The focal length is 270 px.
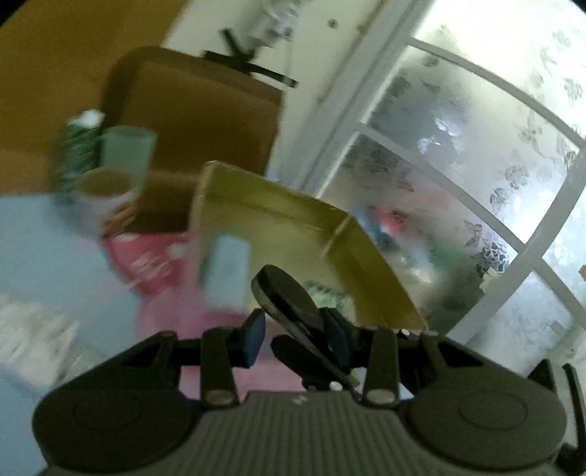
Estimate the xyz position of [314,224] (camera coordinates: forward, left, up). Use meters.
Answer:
(0.533, -0.029, 0.054)

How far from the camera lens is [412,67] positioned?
0.493 m

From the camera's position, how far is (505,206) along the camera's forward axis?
41.4 centimetres

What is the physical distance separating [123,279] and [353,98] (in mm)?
608

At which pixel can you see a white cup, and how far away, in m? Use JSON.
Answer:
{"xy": [106, 198], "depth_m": 0.239}

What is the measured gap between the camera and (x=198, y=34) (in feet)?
1.008

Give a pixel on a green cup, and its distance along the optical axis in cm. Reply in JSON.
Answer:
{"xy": [126, 154], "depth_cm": 30.3}

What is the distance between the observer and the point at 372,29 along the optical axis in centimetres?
47.8

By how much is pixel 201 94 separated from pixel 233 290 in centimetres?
32.7

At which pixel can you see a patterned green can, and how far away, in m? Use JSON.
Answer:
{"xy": [77, 154], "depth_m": 0.251}

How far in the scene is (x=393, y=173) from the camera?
564 millimetres

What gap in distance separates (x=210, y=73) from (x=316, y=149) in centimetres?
33.9

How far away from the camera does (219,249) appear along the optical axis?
0.292 meters

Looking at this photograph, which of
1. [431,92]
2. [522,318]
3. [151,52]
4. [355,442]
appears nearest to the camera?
[355,442]

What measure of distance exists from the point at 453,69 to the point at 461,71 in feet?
0.064

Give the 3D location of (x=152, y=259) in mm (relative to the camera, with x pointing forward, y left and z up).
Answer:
(278, 166, -8)

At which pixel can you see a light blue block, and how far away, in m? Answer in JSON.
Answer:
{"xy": [227, 271], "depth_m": 0.273}

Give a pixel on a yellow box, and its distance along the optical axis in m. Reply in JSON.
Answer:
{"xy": [293, 205], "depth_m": 0.500}

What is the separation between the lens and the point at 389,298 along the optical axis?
402 mm

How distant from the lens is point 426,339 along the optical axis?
0.286 ft

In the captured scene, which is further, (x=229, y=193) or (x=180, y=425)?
(x=229, y=193)

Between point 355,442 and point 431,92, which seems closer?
point 355,442
